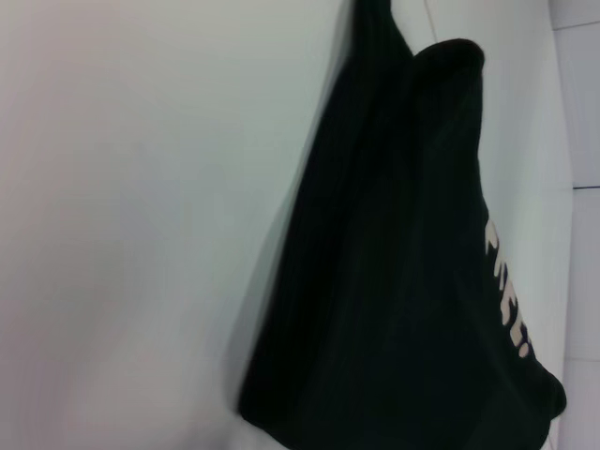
The additional distance from the camera to the spot at pixel (326, 46), beyond the spot at pixel (36, 178), is 5 in.
The depth at the spot at pixel (167, 173) is 6 in.
From the viewpoint of this photo, the spot at pixel (183, 160) is 7 in away.
Judging by eye, the spot at pixel (509, 124) is 24 in from the camera.
The camera's distance to the spot at pixel (589, 221) comes out to 45 in.
The distance between the lens and the spot at pixel (138, 235) is 6 in.
From the spot at pixel (589, 221) to the spot at pixel (509, 124) it is 25 in.
The distance separating the spot at pixel (326, 46) and the spot at pixel (183, 160) is roughly 4 in.
